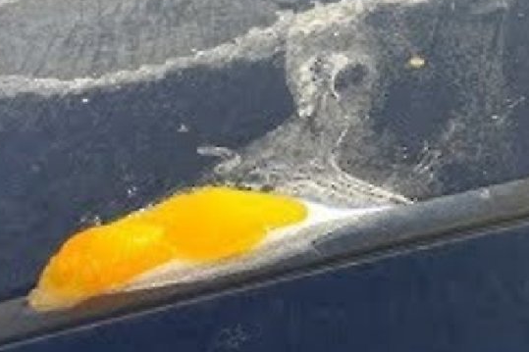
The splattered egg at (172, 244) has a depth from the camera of seventy-six centimetres.
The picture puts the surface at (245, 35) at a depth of eighty-eight centimetres.
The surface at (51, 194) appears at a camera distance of seventy-nine centimetres.
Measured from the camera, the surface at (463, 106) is eighty-four centimetres away.
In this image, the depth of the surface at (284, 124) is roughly eighty-three centimetres.
